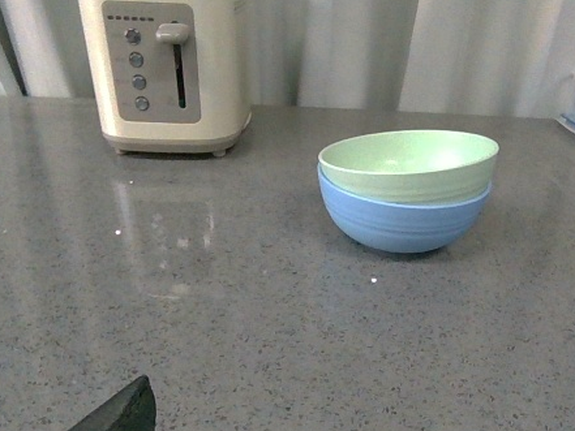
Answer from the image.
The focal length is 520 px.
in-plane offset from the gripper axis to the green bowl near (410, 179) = 5 cm to the right, then 4 cm down
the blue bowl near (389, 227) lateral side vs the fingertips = right
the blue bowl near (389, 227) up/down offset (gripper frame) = 8 cm down
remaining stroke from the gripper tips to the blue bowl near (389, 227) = 26 cm
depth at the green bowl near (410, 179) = 35 cm
